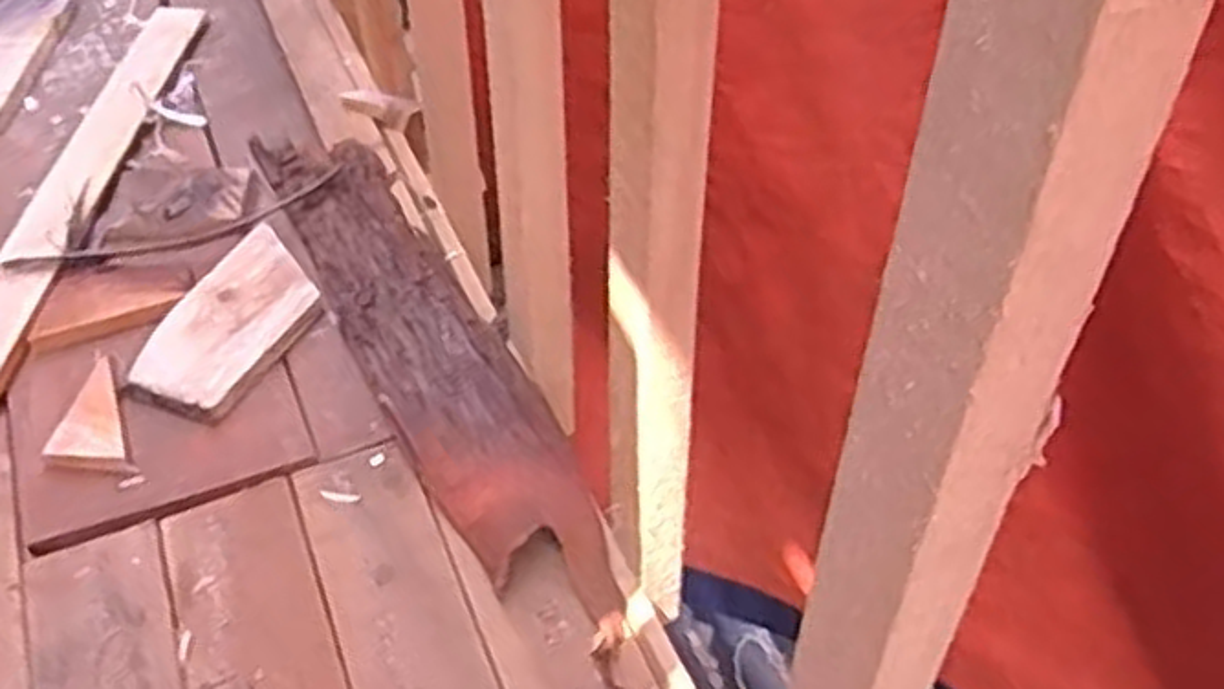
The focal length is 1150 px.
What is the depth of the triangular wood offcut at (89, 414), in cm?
81.5
